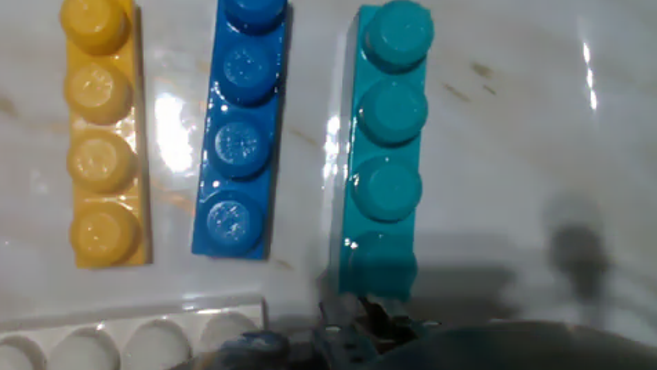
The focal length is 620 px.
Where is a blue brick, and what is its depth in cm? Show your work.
Position in the image: (244, 102)
Opposite edges: (208, 105), (278, 112)
Size in pixels = sqrt((278 - 208)^2 + (112 - 105)^2) = 70 px
Actual size ≈ 2.8 cm
Depth = focal length * actual size / size in pixels = 620 * 2.8 / 70 = 24.8 cm
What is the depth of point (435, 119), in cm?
30.0
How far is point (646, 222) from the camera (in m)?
0.298
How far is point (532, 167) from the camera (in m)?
0.300
